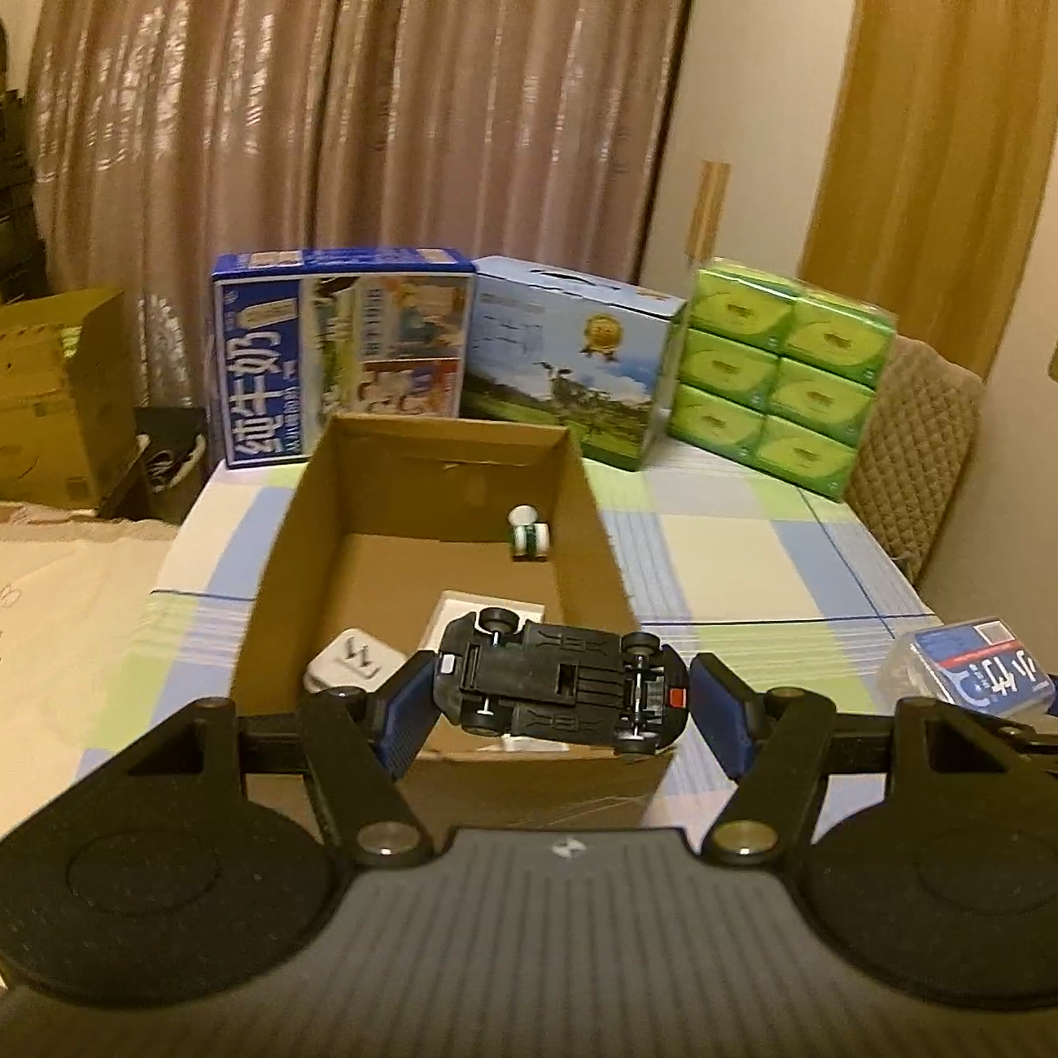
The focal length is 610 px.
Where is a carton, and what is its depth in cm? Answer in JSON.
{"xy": [313, 332], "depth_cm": 56.6}
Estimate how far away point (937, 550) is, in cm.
112.5
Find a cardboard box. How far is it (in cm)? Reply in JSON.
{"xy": [60, 354], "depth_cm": 78.3}
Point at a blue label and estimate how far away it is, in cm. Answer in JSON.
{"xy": [259, 313], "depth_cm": 52.6}
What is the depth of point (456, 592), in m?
0.523
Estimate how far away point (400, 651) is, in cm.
45.4
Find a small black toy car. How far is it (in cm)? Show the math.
Location: (539, 681)
Edge pixels: (436, 663), (685, 697)
Span in pixels = sqrt((685 - 436)**2 + (697 - 663)**2) = 251 px
Real span ~ 5.8 cm
Depth = focal length * real span / span in pixels = 610 * 5.8 / 251 = 14.1 cm
